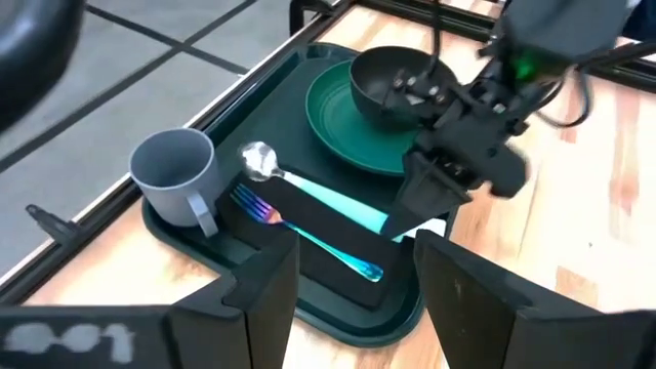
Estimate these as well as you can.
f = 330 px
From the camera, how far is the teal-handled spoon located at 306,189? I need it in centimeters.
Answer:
about 44.3 centimeters
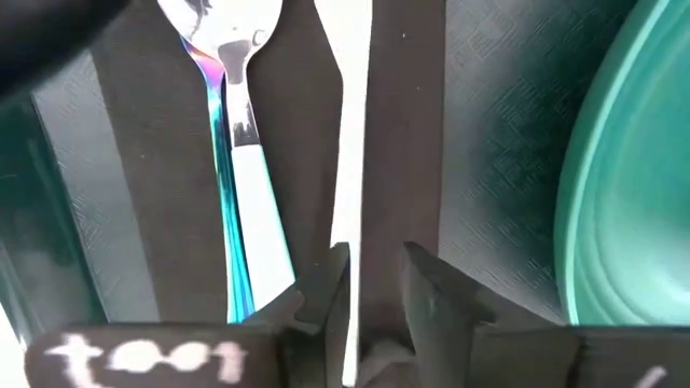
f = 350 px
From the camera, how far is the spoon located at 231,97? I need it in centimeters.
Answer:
about 12.5 centimeters
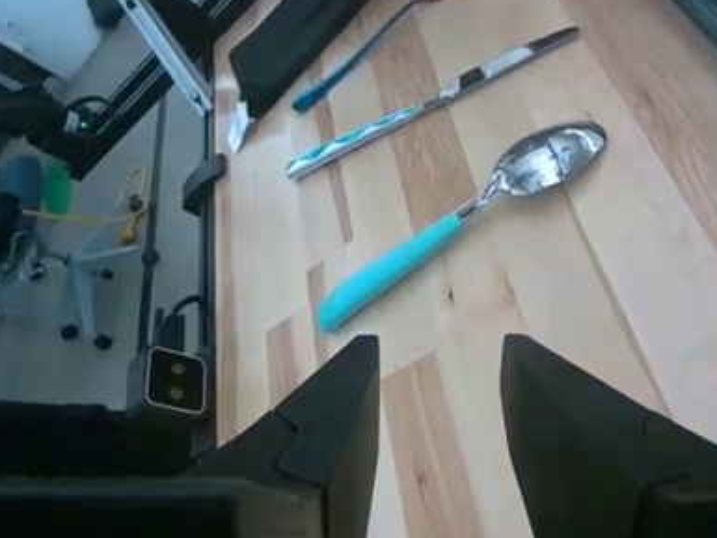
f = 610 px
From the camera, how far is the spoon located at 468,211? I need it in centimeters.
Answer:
about 32.2 centimeters
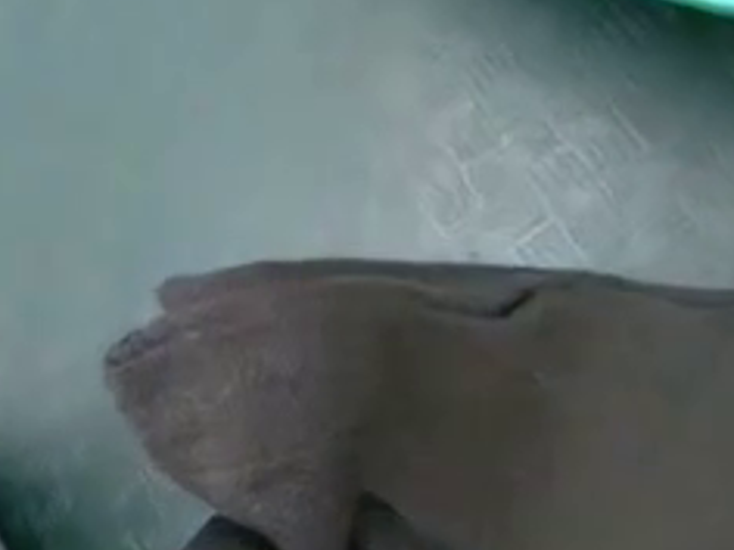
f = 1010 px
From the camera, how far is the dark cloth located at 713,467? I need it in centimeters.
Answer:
about 16.3 centimeters
